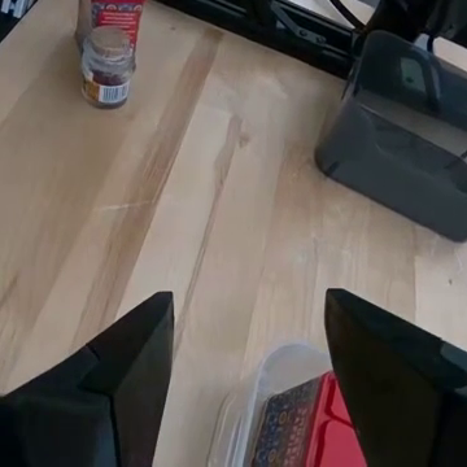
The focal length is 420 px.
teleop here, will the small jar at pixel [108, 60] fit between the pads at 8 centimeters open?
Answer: Yes.
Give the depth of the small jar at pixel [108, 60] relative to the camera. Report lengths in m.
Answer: 0.33
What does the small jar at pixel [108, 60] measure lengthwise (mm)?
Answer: 65
